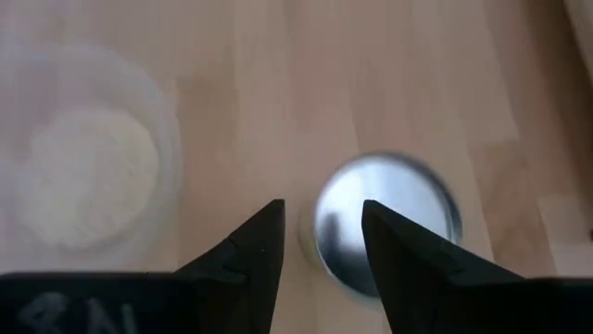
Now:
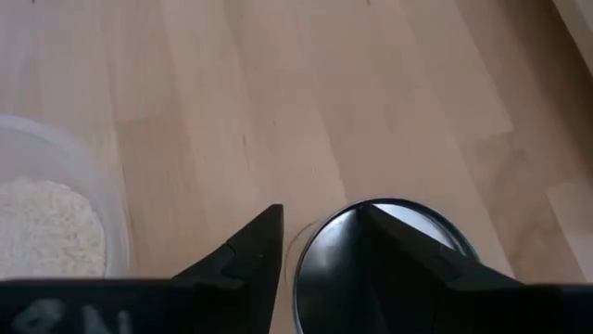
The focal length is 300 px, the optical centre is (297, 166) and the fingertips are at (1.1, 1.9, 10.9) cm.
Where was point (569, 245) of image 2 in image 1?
[549, 247]
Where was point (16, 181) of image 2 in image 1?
[94, 110]
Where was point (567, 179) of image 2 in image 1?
[560, 190]
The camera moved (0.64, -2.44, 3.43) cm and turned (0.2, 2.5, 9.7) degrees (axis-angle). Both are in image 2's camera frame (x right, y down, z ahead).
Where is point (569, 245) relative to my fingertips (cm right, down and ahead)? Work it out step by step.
Same point in image 1: (549, 247)
Lens distortion: small
Without the rotation = (549, 247) rotated by (-0.2, -2.5, -9.7) degrees = (537, 204)
Disparity in y = 204 - 245 = -41 px
Pixels from centre = 204 - 166 = 38 px
Depth = (focal length * move down - pixels from centre * move ahead) / disparity = (300 * (-2.44) - 38 * 3.43) / (-41) = (-732 - 130.34) / (-41) = -862.34 / (-41) = 21.0 cm
Right of the camera ≈ 19.3 cm
Down from the camera ≈ 5.6 cm
From the fingertips = (right, down, depth) - fingertips = (19.3, 5.6, 21.0) - (1.1, 1.9, 10.9) = (18.2, 3.7, 10.1) cm
Between the fingers? no
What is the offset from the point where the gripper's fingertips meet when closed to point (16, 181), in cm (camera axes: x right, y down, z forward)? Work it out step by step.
Same point in image 1: (94, 110)
Lens distortion: small
Without the rotation = (94, 110) rotated by (-0.2, -2.5, -9.7) degrees = (68, 147)
Disparity in x = 68 - 16 = 52 px
Pixels from centre = 68 - 297 = -229 px
Depth = (focal length * move right - pixels from centre * move ahead) / disparity = (300 * 0.64 - (-229) * 3.43) / 52 = (192 - (-785.47)) / 52 = 977.47 / 52 = 18.8 cm
Right of the camera ≈ -17.9 cm
Down from the camera ≈ 0.9 cm
From the fingertips = (right, down, depth) - fingertips = (-17.9, 0.9, 18.8) - (1.1, 1.9, 10.9) = (-19.0, -1.0, 7.9) cm
Between the fingers? no
